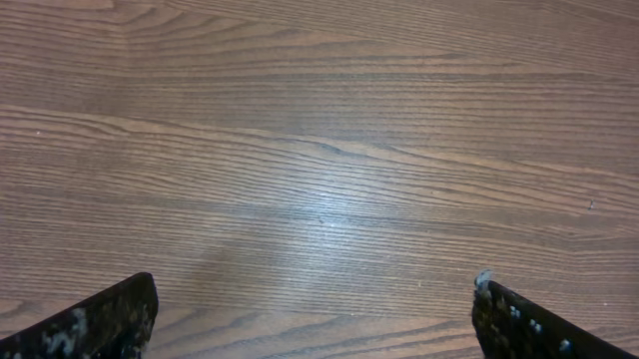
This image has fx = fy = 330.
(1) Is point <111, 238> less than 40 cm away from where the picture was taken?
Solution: yes
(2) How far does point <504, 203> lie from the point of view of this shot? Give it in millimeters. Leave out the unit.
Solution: 331
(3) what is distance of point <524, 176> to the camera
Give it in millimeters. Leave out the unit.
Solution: 341
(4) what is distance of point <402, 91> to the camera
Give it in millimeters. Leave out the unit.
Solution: 344
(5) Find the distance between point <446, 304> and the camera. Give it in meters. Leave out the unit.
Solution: 0.299
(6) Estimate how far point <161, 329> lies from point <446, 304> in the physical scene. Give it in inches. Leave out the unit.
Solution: 9.8
